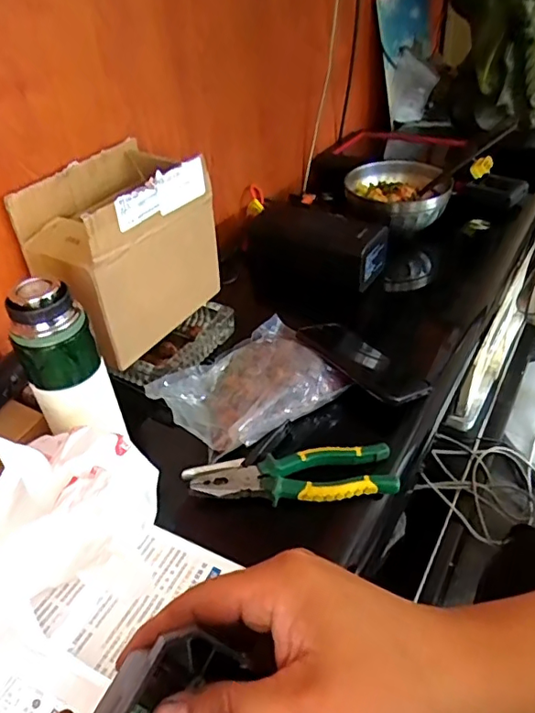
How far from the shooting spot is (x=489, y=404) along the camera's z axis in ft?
3.321

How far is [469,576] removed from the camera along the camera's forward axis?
2.740 feet

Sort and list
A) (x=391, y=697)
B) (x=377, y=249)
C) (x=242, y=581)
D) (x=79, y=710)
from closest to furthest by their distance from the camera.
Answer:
(x=391, y=697) < (x=242, y=581) < (x=79, y=710) < (x=377, y=249)

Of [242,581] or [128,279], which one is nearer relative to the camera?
[242,581]

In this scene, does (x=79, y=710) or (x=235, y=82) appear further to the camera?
(x=235, y=82)

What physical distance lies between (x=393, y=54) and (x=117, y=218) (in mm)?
987

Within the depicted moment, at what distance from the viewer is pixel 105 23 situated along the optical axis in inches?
23.60

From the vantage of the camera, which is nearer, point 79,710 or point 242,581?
point 242,581

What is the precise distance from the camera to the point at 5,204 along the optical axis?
0.538m

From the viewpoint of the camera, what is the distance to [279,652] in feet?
0.730

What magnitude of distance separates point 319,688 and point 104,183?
57.6 centimetres

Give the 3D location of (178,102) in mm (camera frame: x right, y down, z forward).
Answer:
(-121, -344, 730)

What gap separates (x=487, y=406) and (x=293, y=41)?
2.453 feet

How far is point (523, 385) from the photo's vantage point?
1.069 metres

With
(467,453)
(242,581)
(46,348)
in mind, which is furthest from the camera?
(467,453)

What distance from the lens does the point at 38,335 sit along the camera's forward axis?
0.440 metres

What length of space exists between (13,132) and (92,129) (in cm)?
10.1

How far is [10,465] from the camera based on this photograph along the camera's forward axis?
0.396 metres

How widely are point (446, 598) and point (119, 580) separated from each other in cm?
58.2

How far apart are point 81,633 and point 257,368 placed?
0.982ft

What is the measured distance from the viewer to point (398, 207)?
0.810 metres

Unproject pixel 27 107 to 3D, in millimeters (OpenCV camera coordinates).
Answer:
(-243, -251, 545)

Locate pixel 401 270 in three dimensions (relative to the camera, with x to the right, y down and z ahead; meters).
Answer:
(0.218, -0.139, 0.878)
